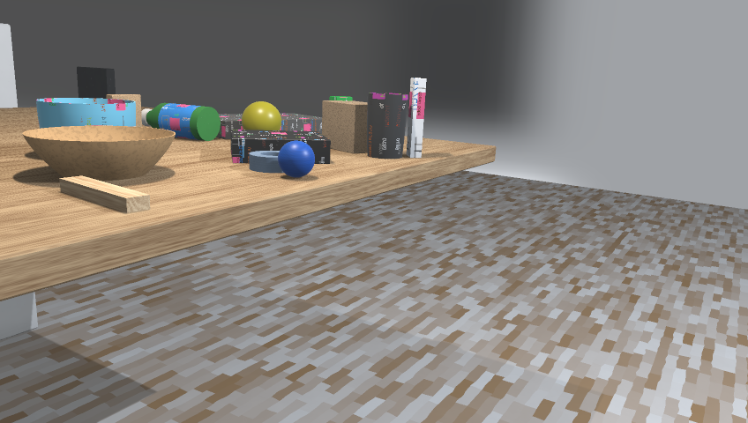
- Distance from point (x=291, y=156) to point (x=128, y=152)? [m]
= 0.170
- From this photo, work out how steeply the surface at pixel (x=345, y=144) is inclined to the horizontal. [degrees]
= 90
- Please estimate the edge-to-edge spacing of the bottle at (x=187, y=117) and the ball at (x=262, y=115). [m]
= 0.035
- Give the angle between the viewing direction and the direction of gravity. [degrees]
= 77
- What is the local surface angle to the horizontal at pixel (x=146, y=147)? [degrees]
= 63
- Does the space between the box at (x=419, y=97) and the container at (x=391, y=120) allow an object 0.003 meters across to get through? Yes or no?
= Yes.
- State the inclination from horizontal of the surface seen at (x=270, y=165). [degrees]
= 90
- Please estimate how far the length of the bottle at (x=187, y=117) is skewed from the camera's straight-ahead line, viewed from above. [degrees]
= 64
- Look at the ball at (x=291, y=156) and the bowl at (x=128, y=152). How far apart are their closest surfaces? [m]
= 0.116
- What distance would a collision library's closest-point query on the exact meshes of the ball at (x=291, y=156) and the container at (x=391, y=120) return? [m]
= 0.185
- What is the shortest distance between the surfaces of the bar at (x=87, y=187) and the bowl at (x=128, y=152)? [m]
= 0.022
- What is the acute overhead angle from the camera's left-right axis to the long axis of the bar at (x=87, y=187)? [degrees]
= 37
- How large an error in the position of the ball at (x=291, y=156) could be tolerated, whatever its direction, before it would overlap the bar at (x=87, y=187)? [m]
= 0.187
